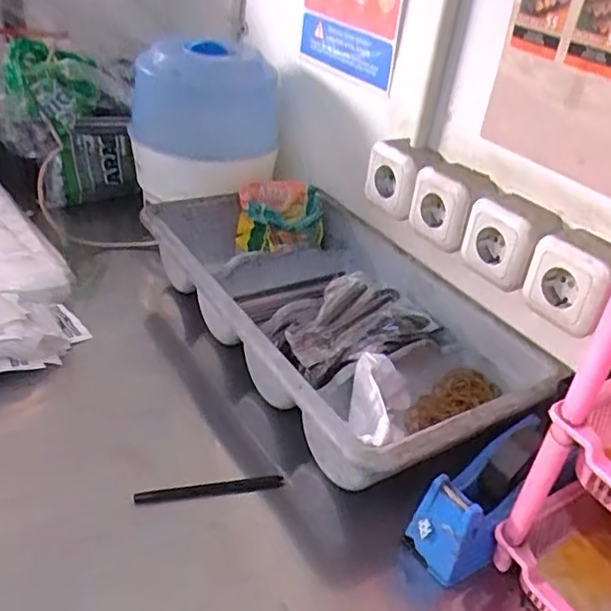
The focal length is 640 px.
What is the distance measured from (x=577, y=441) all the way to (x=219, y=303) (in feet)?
1.349

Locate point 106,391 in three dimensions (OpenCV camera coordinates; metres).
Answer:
(-0.221, 0.096, 0.709)

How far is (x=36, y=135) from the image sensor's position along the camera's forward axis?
1.032m

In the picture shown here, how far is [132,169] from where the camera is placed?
1.074 metres

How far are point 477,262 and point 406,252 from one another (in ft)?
0.516

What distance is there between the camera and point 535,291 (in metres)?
0.623

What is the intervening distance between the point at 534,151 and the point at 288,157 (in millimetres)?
572

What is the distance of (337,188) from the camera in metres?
1.201

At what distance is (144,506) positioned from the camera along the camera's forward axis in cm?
57.3

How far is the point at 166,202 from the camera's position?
0.882 meters

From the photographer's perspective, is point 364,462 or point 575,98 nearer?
point 364,462

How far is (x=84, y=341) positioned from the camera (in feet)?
2.509

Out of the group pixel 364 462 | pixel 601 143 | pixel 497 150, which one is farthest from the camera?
pixel 497 150

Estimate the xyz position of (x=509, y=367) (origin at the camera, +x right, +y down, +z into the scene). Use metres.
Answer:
(0.230, 0.070, 0.716)

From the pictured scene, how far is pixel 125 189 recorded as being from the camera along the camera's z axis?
3.612 feet

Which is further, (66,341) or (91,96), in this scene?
(91,96)

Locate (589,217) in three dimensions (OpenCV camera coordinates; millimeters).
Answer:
(273, -85, 613)

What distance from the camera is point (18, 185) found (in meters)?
0.977

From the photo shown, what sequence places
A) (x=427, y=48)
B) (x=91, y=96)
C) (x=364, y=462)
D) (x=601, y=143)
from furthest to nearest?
(x=91, y=96), (x=427, y=48), (x=601, y=143), (x=364, y=462)

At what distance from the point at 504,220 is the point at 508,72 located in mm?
153

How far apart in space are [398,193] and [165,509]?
448mm

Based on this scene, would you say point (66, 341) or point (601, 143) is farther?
point (66, 341)

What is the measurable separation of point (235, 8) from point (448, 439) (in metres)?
0.863
